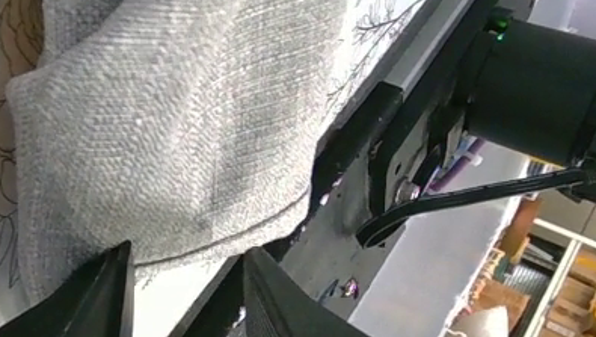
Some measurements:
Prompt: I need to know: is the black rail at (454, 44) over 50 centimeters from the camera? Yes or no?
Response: no

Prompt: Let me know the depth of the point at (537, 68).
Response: Close to 32.6 centimeters.

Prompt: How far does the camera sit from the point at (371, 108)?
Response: About 28.9 centimeters from the camera.

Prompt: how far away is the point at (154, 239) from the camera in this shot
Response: About 13.9 centimeters from the camera.

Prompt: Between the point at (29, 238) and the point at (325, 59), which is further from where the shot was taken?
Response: The point at (325, 59), I'd say.

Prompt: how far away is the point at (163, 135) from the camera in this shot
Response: 12.3 centimeters.

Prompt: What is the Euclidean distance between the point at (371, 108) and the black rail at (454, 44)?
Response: Approximately 6.5 centimeters.

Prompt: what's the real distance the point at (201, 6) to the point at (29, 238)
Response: About 5.5 centimeters, straight-line.

